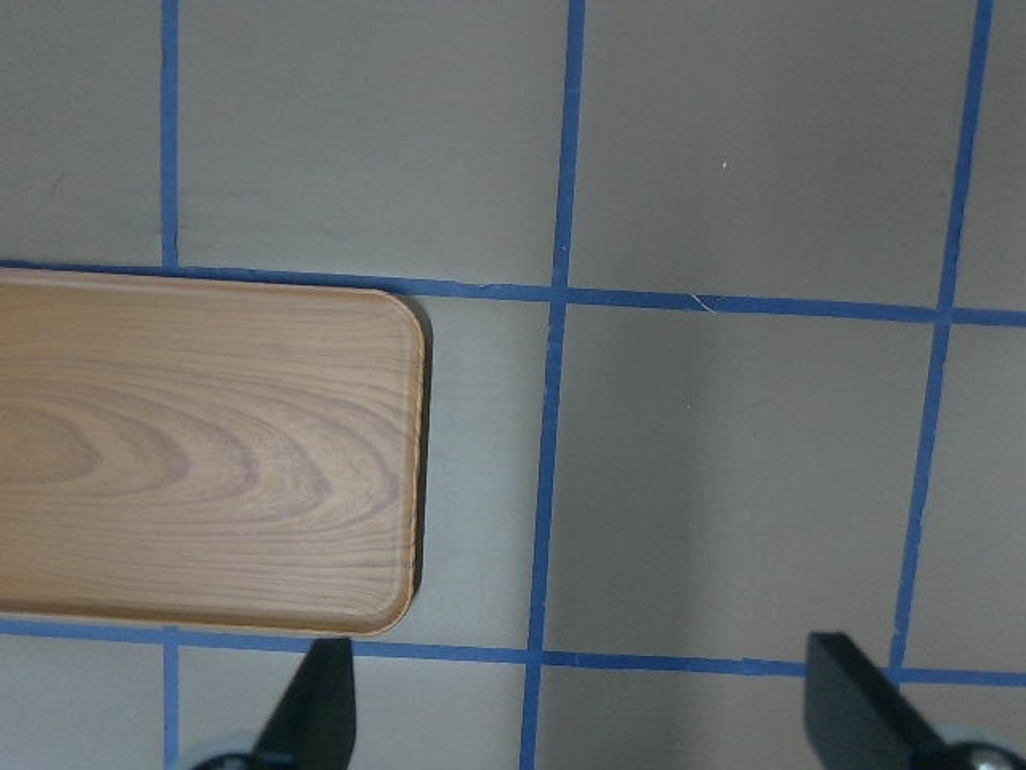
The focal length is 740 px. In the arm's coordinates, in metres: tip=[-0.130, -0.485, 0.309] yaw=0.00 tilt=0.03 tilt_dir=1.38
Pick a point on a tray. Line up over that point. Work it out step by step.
Tray: at (193, 449)
Going straight down, the gripper lands at: (538, 433)
Error right in the image: about -0.224 m
Error up in the image: about -0.004 m
Image right, in the arm's axes = (cos(yaw), sin(yaw)) = (cos(0.00), sin(0.00)) = (1.000, 0.000)
Image up, in the arm's axes = (-sin(yaw), cos(yaw)) = (0.000, 1.000)
Move = error right * image right + error up * image up = -0.224 * (1.000, 0.000) + (-0.004) * (0.000, 1.000) = (-0.224, -0.004) m
Target = tip + move = (-0.130, -0.485) + (-0.224, -0.004) = (-0.354, -0.489) m
Distance to move = sqrt((-0.224)^2 + (-0.004)^2) = 0.224 m
Lined up before the move (within 0.02 m)? 0.224 >= 0.02, so no
